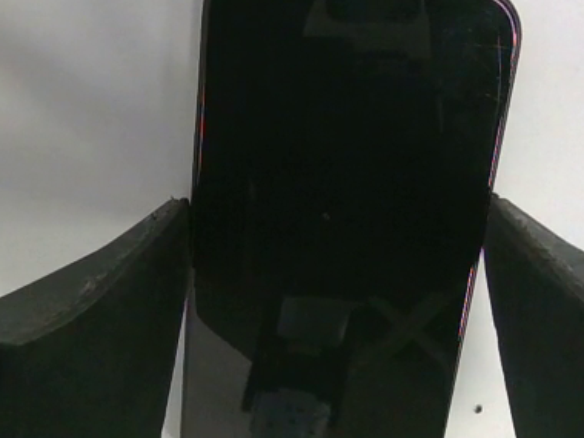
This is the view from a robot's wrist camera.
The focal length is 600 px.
<question>how far is the hand from the phone @ [355, 85] at the finger tips
Options: 1.9 cm | 9.8 cm | 3.2 cm | 5.6 cm</question>
<answer>3.2 cm</answer>
